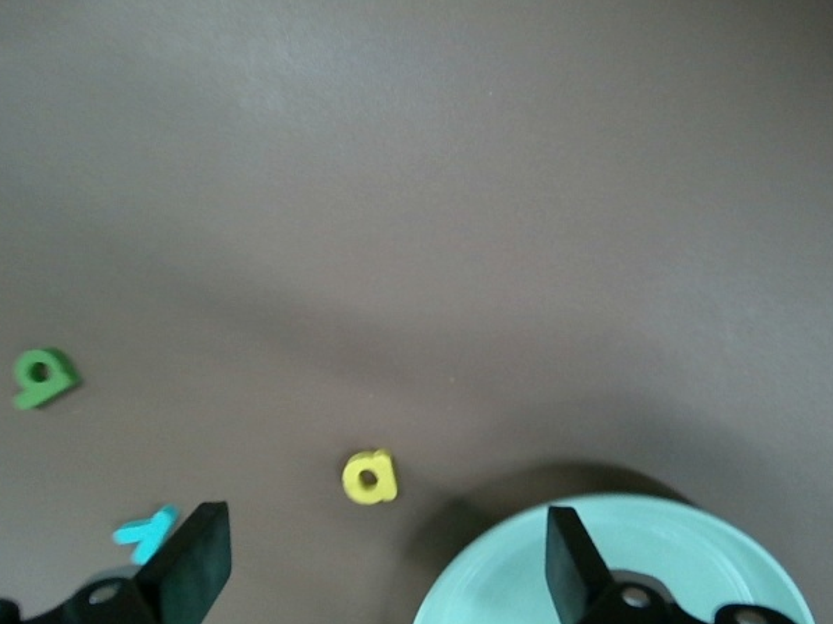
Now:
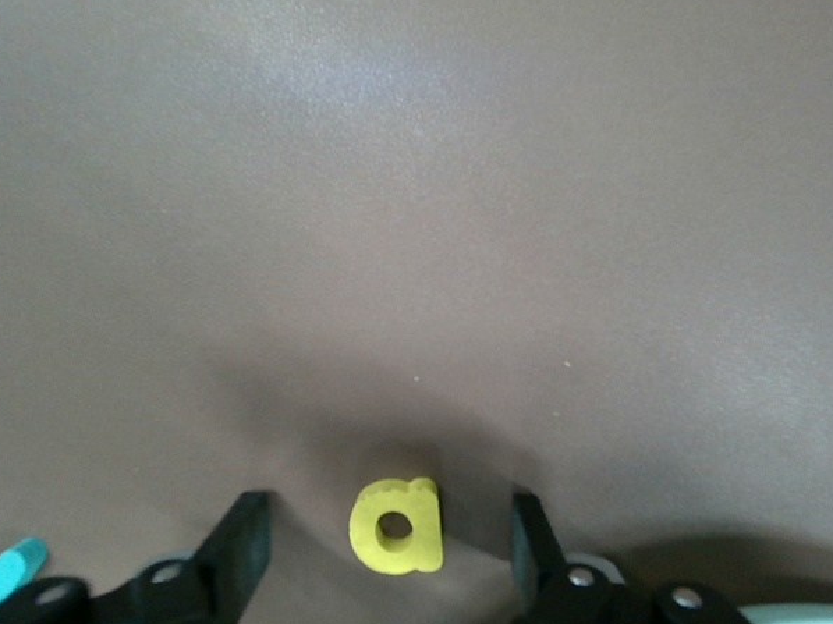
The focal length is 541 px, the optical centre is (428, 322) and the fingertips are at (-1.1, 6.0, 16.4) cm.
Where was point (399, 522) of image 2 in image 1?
[370, 475]
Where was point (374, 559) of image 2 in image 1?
[357, 496]
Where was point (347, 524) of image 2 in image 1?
[341, 478]
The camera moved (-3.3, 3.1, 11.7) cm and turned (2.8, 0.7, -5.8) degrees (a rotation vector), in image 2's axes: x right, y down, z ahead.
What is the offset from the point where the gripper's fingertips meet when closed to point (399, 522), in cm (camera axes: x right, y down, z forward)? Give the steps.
Match in image 1: (370, 475)
Lens distortion: small
Without the rotation = (370, 475) rotated by (-2.8, -0.7, 5.8) degrees = (346, 497)
Disparity in x = 346 - 399 = -53 px
Pixels from centre = 346 - 428 = -82 px
Depth = (focal length * move right - pixels from centre * move ahead) / disparity = (541 * (-3.3) - (-82) * 11.7) / (-53) = (-1785.3 - (-959.4)) / (-53) = -825.9 / (-53) = 15.6 cm
Right of the camera = (x - centre x) * depth / focal length = (399 - 428) * 15.6 / 541 = -0.8 cm
Down from the camera = (y - centre y) * depth / focal length = (522 - 322) * 15.6 / 541 = 5.8 cm
Offset = (right, down, depth) - fingertips = (-0.8, 5.8, 15.6) - (-1.1, 6.0, 16.4) = (0.3, -0.2, -0.8) cm
Would closing now pinch that exact spot? yes
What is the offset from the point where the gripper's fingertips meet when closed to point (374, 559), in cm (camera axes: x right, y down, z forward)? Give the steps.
Match in image 1: (357, 496)
Lens distortion: small
Without the rotation = (357, 496) rotated by (-2.8, -0.7, 5.8) degrees = (330, 517)
Disparity in x = 330 - 374 = -44 px
Pixels from centre = 330 - 428 = -98 px
Depth = (focal length * move right - pixels from centre * move ahead) / disparity = (541 * (-3.3) - (-98) * 11.7) / (-44) = (-1785.3 - (-1146.6)) / (-44) = -638.7 / (-44) = 14.5 cm
Right of the camera = (x - centre x) * depth / focal length = (374 - 428) * 14.5 / 541 = -1.4 cm
Down from the camera = (y - centre y) * depth / focal length = (559 - 322) * 14.5 / 541 = 6.4 cm
Offset = (right, down, depth) - fingertips = (-1.4, 6.4, 14.5) - (-1.1, 6.0, 16.4) = (-0.3, 0.4, -1.9) cm
Would closing now pinch that exact spot? yes
